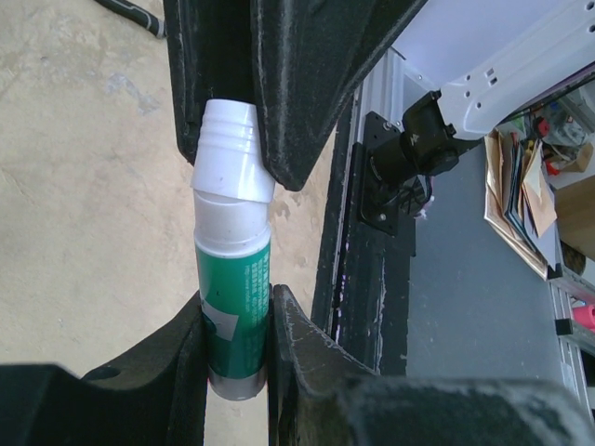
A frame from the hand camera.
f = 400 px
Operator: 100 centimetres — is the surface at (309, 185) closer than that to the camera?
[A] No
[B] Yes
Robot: B
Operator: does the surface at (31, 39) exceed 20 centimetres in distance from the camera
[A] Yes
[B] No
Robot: A
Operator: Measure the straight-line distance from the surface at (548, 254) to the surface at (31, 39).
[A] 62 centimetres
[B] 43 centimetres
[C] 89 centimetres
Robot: C
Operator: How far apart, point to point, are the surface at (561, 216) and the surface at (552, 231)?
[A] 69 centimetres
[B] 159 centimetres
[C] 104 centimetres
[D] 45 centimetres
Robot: D
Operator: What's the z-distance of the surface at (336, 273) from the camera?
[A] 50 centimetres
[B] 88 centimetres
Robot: A
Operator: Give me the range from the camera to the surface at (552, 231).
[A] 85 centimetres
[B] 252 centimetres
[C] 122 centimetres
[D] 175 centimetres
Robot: A
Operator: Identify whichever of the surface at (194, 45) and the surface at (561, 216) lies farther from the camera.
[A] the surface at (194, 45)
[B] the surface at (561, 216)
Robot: B
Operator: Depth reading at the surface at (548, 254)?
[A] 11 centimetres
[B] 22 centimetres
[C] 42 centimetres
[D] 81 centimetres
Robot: D
